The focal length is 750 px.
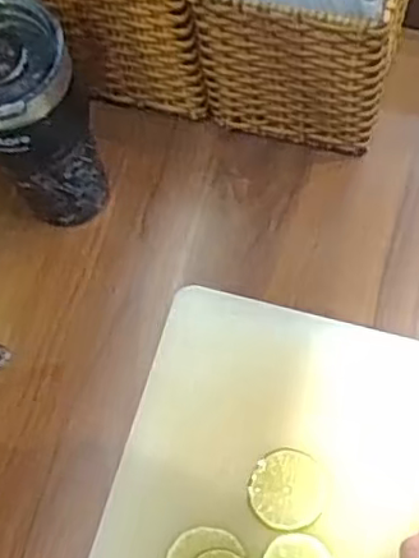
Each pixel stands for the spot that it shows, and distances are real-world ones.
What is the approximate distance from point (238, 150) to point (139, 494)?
0.266 m

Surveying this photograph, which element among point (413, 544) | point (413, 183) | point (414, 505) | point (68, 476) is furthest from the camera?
point (413, 183)

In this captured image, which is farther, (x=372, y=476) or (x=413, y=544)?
(x=372, y=476)

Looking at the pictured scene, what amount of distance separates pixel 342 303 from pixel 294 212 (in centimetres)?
7.9

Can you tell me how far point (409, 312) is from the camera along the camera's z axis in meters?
0.531

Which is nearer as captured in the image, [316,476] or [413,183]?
[316,476]

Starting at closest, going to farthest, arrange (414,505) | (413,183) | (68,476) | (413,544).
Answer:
(413,544)
(414,505)
(68,476)
(413,183)

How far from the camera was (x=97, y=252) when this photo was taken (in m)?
0.561

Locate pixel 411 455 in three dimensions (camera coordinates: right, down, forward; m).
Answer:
(0.132, 0.115, 0.474)

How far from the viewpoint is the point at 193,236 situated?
0.563 metres

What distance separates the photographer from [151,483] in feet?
1.616

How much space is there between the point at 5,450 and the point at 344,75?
13.22 inches

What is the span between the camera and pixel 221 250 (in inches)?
22.04

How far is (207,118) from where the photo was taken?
0.592 meters

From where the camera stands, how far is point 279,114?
1.839 ft

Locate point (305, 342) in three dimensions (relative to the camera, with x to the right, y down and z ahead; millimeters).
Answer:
(67, 44, 519)

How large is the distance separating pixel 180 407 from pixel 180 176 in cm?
17.7

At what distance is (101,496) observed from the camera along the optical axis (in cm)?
50.8

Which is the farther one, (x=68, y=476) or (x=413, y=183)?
(x=413, y=183)

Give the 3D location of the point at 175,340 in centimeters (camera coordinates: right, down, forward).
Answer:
(-2.3, 4.3, 52.5)

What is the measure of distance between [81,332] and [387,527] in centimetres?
25.3

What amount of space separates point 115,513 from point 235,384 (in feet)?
0.383

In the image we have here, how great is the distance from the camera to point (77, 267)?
0.561m
